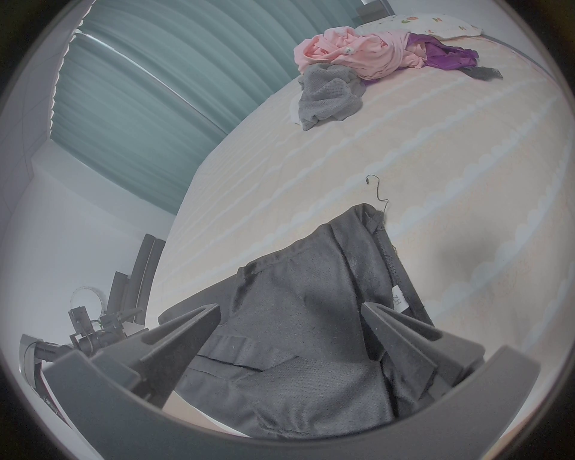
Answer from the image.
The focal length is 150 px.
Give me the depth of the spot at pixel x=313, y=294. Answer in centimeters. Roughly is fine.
about 14 cm
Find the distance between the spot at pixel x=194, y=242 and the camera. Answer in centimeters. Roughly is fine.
about 44 cm
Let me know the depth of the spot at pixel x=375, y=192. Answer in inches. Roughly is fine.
about 6 in
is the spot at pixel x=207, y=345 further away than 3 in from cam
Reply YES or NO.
YES
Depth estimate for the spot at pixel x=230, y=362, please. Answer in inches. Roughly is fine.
about 7 in
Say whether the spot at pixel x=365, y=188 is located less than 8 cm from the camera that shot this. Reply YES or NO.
NO
